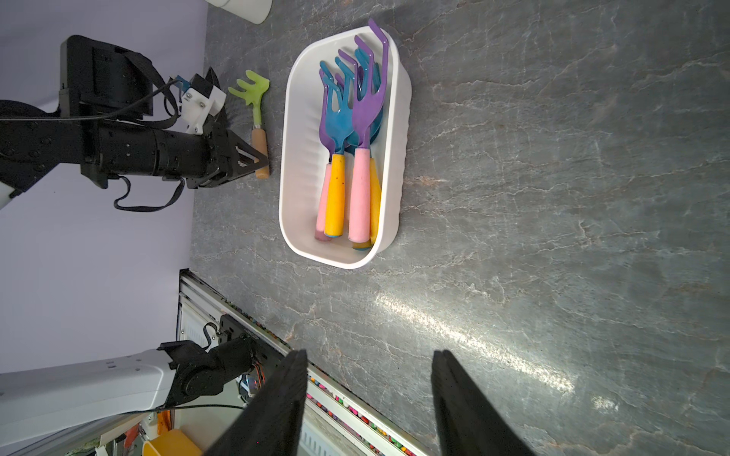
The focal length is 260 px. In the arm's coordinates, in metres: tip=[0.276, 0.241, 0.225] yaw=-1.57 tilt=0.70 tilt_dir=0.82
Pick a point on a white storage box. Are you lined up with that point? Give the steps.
White storage box: pixel (305, 155)
Spot straight below the gripper: (472, 272)
Gap right in the picture ≈ -0.216 m
Gap up in the picture ≈ 0.137 m
Picture right, in the arm's axes = (cos(yaw), sin(yaw)) = (cos(-1.57), sin(-1.57)) = (0.001, -1.000)
Picture up, in the arm's axes = (-sin(yaw), cos(yaw)) = (1.000, 0.001)
Move = gap right × picture right + gap up × picture up = -0.216 × (0.001, -1.000) + 0.137 × (1.000, 0.001) = (0.137, 0.216) m
New position = tip + move = (0.276, 0.241) + (0.137, 0.216) = (0.413, 0.457) m
Distance to move = √(0.137² + 0.216²) = 0.256 m
Lined up (within 0.02 m)? 0.256 ≥ 0.02, so no
